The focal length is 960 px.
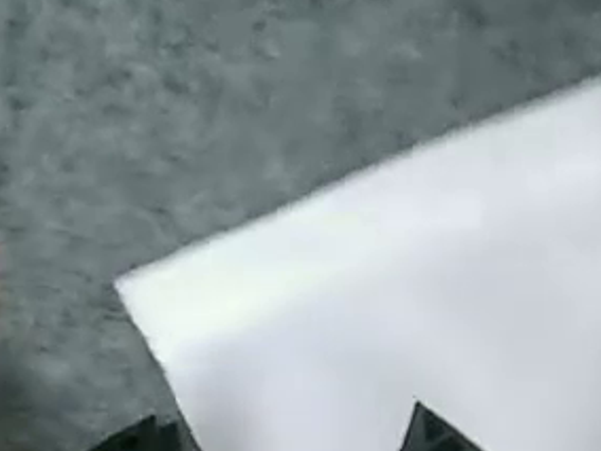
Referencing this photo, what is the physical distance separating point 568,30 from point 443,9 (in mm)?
17

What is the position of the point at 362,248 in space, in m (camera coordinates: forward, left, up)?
(0.149, -0.010, -0.004)

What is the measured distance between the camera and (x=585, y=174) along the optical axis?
0.14m

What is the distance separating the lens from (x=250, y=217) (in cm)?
14.6

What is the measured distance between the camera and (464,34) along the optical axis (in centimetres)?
13.7

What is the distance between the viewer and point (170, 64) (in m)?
0.14

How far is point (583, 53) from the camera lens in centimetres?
13.9

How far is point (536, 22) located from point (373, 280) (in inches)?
1.72

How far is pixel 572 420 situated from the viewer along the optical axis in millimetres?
162

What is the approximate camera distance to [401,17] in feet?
0.45

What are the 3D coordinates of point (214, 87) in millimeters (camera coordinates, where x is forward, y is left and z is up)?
(139, 12, 19)

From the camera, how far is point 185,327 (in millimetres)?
153

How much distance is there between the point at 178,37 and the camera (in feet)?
0.45

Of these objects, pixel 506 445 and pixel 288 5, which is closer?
pixel 288 5

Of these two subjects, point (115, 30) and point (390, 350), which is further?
point (390, 350)

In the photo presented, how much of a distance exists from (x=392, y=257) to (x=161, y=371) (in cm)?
4.2

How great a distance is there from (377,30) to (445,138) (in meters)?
0.02

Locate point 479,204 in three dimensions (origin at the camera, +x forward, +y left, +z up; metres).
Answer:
(0.147, -0.027, 0.003)

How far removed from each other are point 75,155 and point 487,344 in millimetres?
71

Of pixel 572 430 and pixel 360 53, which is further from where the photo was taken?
pixel 572 430

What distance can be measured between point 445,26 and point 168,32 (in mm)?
38
